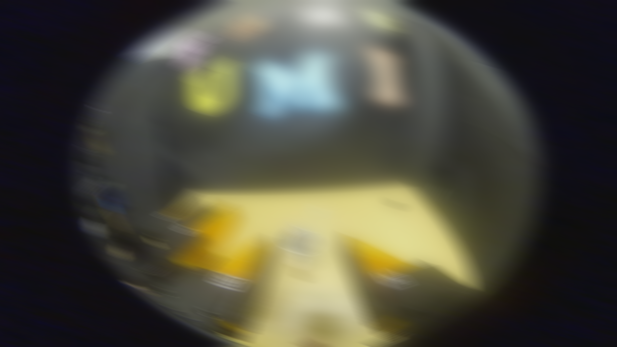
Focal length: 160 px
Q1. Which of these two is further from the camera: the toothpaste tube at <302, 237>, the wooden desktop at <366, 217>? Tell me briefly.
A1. Looks like the wooden desktop.

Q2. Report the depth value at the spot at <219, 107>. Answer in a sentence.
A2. The spot at <219, 107> sits about 58.2 cm away.

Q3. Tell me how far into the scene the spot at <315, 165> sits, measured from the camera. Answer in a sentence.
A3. It's about 66.8 cm away.

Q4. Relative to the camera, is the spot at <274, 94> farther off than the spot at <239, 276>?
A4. Yes.

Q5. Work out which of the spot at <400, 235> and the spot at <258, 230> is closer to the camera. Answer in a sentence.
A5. The spot at <400, 235> is closer.

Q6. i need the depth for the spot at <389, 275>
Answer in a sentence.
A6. It's roughly 6.4 cm from the lens.

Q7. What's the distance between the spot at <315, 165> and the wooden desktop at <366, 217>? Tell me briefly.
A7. Roughly 32.9 cm in a straight line.

